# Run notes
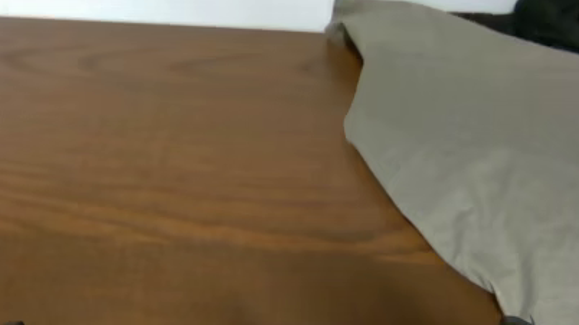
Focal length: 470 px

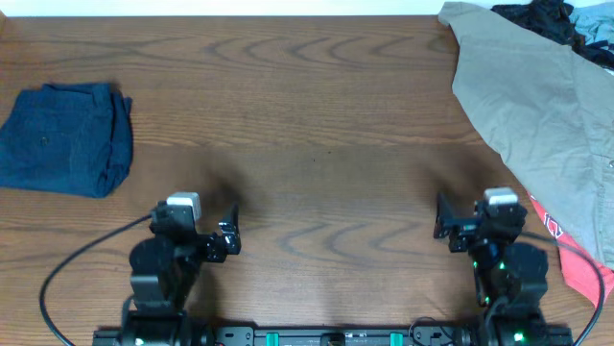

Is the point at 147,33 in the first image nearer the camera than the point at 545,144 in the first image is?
no
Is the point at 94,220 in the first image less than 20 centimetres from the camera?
no
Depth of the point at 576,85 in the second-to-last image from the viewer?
~44.3 centimetres
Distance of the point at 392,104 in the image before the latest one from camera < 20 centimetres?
no
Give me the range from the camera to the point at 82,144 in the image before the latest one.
~39.5 centimetres
